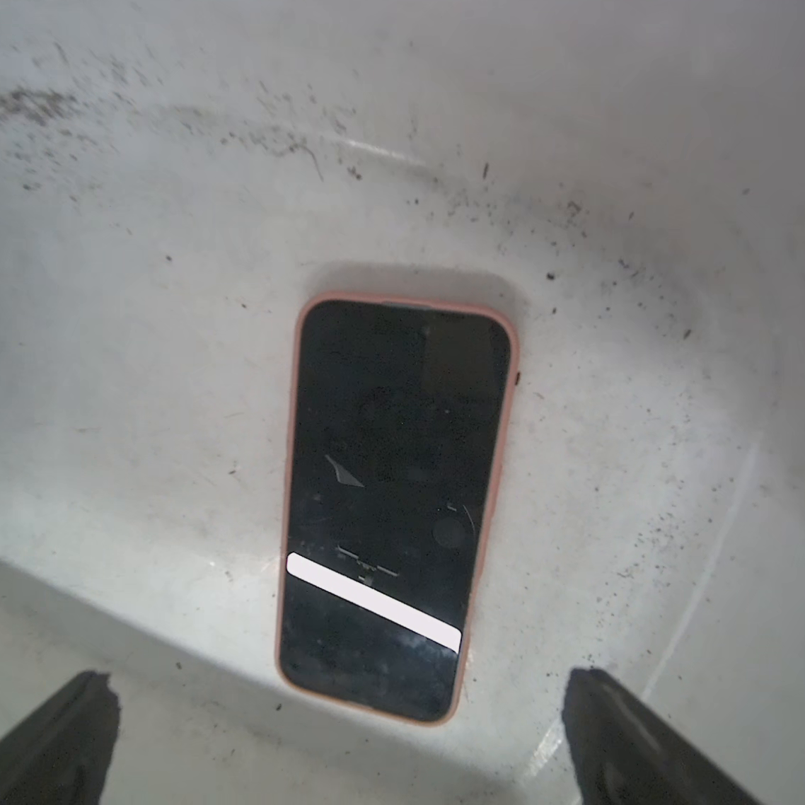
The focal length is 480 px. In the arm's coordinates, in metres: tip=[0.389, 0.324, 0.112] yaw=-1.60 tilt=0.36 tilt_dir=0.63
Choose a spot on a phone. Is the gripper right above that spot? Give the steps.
Phone: at (397, 506)
Spot straight below the gripper: (398, 501)
Error right in the picture ≈ 0.000 m
Error up in the picture ≈ -0.002 m
Picture right, in the arm's axes = (cos(yaw), sin(yaw)) = (cos(-1.60), sin(-1.60)) = (-0.029, -1.000)
Picture up, in the arm's axes = (-sin(yaw), cos(yaw)) = (1.000, -0.029)
Move = error right × picture right + error up × picture up = 0.000 × (-0.029, -1.000) + (-0.002) × (1.000, -0.029) = (-0.002, 0.000) m
Target = tip + move = (0.389, 0.324) + (-0.002, 0.000) = (0.387, 0.324) m
Length of the move = √((-0.002)² + 0.000²) = 0.002 m
Lined up (within 0.02 m)? 0.002 < 0.02, so yes
